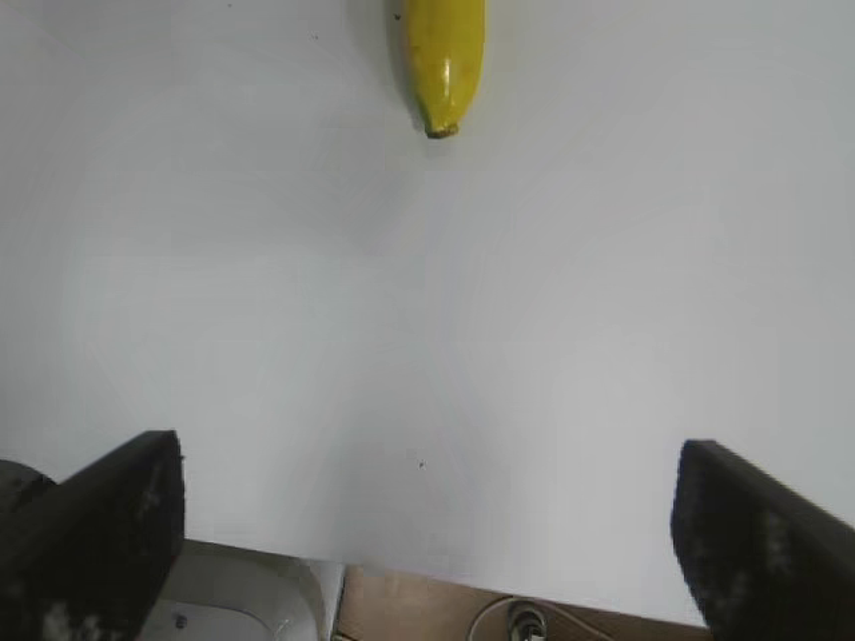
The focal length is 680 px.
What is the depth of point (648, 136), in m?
0.32
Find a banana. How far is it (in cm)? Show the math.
Position in the image: (444, 27)
Opposite edges: (409, 69), (480, 69)
Size in pixels = 480 - 409 = 71 px
Actual size: about 3.0 cm
Distance from the camera = focal length * actual size / size in pixels = 680 * 3.0 / 71 = 28.7 cm
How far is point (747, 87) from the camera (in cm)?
31.6
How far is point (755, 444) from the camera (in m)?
0.33
